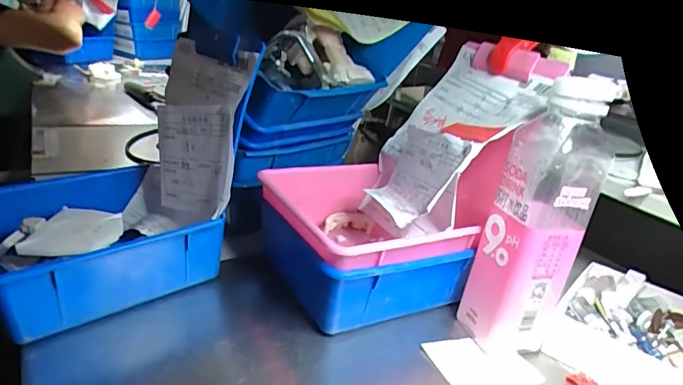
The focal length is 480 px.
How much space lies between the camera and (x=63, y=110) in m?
1.015

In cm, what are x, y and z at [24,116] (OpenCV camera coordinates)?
(-64.4, -15.4, 97.4)

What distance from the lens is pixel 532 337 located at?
15.26 inches

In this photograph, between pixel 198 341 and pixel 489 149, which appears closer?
pixel 198 341

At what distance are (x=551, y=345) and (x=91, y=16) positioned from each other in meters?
1.363

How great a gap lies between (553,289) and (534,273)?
0.032 m

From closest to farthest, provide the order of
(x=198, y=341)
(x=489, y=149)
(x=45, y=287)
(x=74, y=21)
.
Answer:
(x=45, y=287) < (x=198, y=341) < (x=489, y=149) < (x=74, y=21)

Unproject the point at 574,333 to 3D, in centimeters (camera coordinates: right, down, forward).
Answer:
(19.8, 11.9, 40.5)

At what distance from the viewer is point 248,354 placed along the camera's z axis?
34.9cm

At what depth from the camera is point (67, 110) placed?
1.015 m

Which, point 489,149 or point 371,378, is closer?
point 371,378

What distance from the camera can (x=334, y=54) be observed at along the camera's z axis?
0.531 metres

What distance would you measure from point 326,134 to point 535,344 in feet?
0.998

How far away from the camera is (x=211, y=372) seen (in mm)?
329

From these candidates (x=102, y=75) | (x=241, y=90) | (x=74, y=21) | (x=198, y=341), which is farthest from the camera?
(x=102, y=75)

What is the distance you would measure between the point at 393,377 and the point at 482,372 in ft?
0.232

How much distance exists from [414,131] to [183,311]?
263 mm

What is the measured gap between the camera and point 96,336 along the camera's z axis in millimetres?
354

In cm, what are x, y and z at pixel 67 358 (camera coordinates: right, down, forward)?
(-19.1, 11.6, 33.4)

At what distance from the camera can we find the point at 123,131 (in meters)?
0.782

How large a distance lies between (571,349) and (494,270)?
9.8 centimetres

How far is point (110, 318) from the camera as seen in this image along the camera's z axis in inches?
14.51
